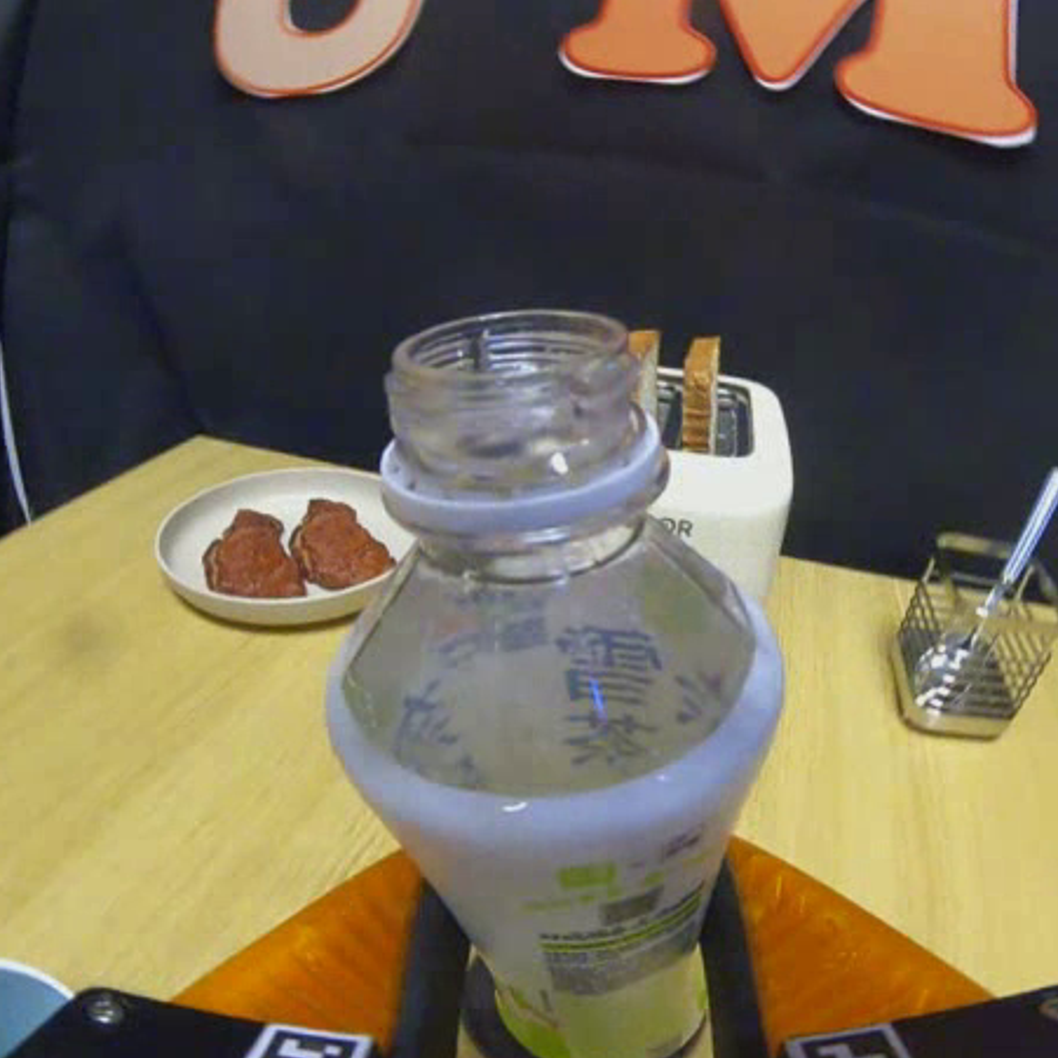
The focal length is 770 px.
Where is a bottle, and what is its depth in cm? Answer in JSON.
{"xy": [554, 674], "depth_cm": 7.9}
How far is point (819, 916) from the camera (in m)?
0.11
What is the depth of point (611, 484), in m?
0.07
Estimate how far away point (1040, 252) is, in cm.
43.5
